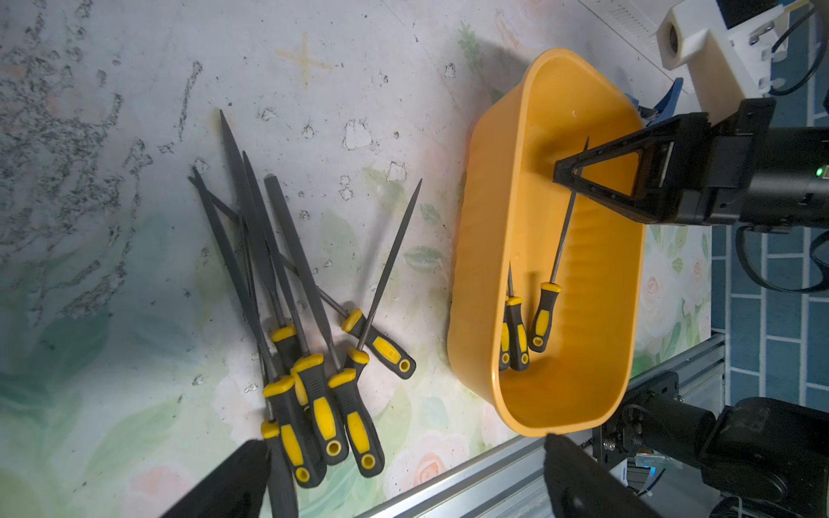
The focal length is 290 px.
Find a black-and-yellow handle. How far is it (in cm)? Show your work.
Pixel: (367, 448)
Edge pixels: (340, 373), (375, 475)
Apparent size = sqrt((375 - 340)^2 + (475 - 373)^2) = 108 px
Real size ≈ 6.0 cm
Depth = focal length * real size / apparent size = 290 * 6.0 / 108 = 16.1 cm
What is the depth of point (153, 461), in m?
0.151
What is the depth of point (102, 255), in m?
0.139
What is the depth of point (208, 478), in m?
0.074
